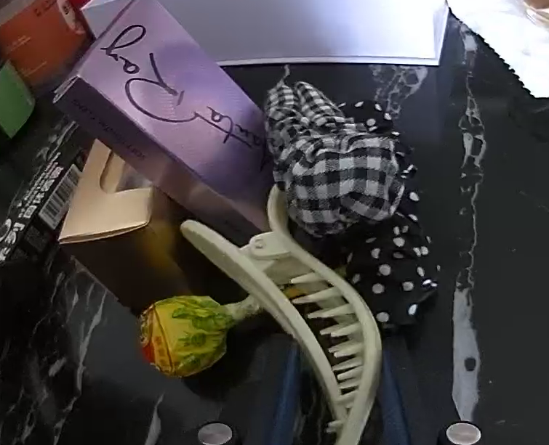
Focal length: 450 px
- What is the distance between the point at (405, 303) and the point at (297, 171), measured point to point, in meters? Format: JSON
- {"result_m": 0.047}
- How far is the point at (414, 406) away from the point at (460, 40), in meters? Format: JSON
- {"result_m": 0.203}
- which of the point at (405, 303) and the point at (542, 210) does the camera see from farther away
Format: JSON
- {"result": "point at (542, 210)"}
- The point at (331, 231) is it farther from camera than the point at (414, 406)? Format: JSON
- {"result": true}
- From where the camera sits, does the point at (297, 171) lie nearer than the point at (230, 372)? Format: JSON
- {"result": true}
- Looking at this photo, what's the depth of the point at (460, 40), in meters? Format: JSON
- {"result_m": 0.214}
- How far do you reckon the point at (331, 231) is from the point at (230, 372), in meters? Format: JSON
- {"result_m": 0.059}
